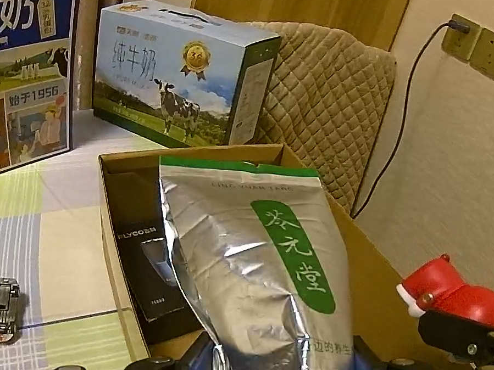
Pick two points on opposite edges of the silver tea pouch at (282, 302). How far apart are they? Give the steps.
True span ~ 5.4 cm
Opposite edges: (196, 314), (349, 294)
Span in pixels = sqrt((349 - 196)**2 + (314 - 294)**2) = 154 px
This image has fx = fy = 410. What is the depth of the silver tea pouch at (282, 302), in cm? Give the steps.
Depth = focal length * true span / span in pixels = 410 * 5.4 / 154 = 14.4 cm
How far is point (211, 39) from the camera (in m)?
0.502
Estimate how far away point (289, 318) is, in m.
0.128
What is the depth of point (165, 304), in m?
0.355
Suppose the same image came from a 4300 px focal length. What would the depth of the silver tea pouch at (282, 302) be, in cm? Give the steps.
Depth = focal length * true span / span in pixels = 4300 * 5.4 / 154 = 150.8 cm
